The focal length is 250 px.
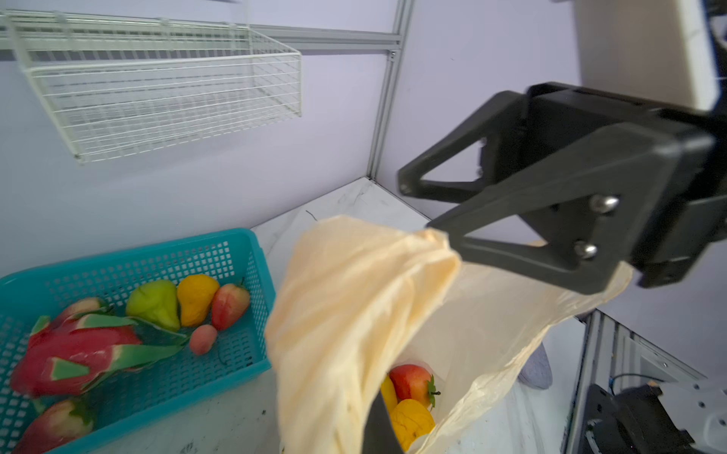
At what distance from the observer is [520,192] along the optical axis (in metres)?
0.094

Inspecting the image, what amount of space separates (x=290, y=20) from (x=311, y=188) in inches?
15.27

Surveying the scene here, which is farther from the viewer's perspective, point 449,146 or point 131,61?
point 131,61

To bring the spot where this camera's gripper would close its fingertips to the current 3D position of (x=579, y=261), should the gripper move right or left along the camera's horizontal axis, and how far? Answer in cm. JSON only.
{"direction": "right", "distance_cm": 9.3}

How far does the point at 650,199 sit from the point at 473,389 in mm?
166

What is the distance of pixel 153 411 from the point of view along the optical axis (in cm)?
28.1

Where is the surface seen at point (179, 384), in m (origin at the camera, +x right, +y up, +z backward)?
(-0.269, -0.229, -0.388)

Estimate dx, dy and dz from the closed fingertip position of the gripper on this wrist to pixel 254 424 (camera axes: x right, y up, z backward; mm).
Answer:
(-149, -224, -278)

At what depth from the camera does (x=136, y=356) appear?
36.1 centimetres

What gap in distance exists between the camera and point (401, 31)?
0.674 meters

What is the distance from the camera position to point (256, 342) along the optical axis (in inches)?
17.66

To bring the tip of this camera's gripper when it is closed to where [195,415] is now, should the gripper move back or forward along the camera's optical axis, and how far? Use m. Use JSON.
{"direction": "back", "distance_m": 0.022}

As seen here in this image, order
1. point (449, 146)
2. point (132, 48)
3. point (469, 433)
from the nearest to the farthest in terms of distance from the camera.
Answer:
point (449, 146), point (132, 48), point (469, 433)

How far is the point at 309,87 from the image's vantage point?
58.6cm

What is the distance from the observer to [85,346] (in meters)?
0.330

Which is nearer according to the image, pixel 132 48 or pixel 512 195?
pixel 512 195

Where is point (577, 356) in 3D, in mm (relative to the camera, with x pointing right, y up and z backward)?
(465, -263, -535)

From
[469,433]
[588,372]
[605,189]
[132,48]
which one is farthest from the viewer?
[588,372]

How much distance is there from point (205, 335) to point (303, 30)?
53.7 centimetres

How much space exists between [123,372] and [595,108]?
1.932 ft

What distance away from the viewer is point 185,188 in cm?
50.0

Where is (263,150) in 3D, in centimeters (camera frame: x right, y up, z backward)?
(-21.2, 15.7, -58.3)

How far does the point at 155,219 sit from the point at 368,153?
62.5 centimetres

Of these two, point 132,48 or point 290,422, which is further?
point 132,48

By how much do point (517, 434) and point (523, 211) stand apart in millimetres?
68

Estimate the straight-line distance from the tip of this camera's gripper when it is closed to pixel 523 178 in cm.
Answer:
9.3

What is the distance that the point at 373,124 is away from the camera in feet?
2.718
